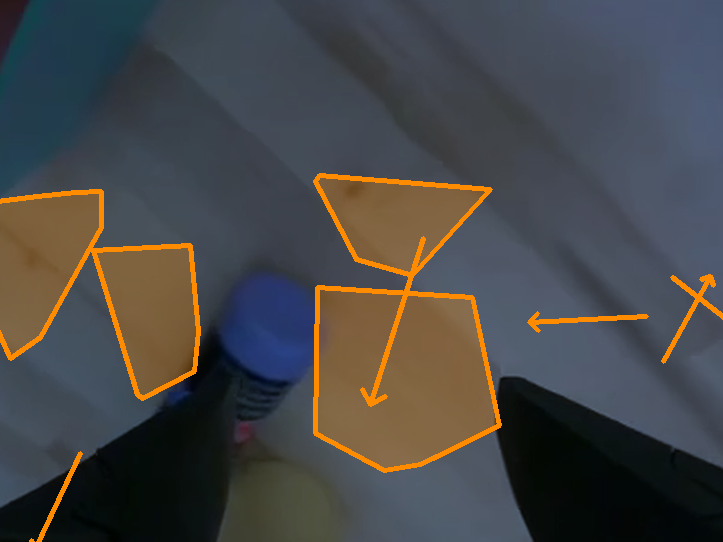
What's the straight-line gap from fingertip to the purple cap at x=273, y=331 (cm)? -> About 7.5 cm
